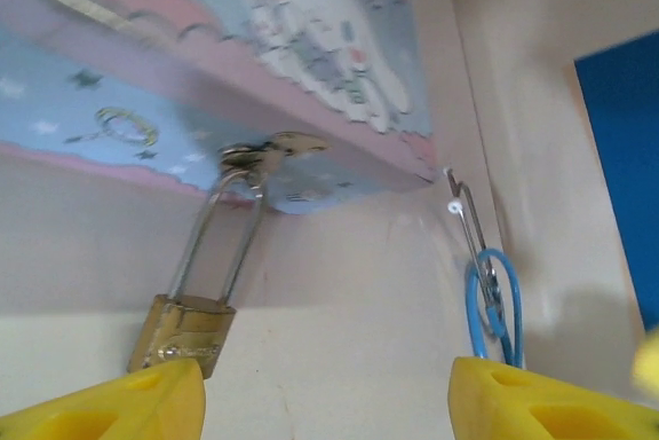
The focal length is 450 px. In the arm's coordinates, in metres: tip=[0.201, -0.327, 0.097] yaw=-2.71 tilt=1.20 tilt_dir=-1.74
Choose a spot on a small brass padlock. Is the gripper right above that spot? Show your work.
Small brass padlock: at (184, 325)
Spot straight below the gripper: (108, 394)
Offset right in the picture ~ 0.010 m
Offset up in the picture ~ 0.020 m
Picture right, in the arm's axes = (cos(yaw), sin(yaw)) = (cos(-2.71), sin(-2.71)) = (-0.908, -0.418)
Picture up, in the arm's axes = (-sin(yaw), cos(yaw)) = (0.418, -0.908)
Move = offset right * picture right + offset up * picture up = 0.010 * (-0.908, -0.418) + 0.020 * (0.418, -0.908) = (-0.001, -0.022) m
New position = tip + move = (0.201, -0.327) + (-0.001, -0.022) = (0.200, -0.349) m
Length of the move = sqrt((-0.001)**2 + (-0.022)**2) = 0.022 m
Lined up (within 0.02 m)? 0.022 >= 0.02, so no
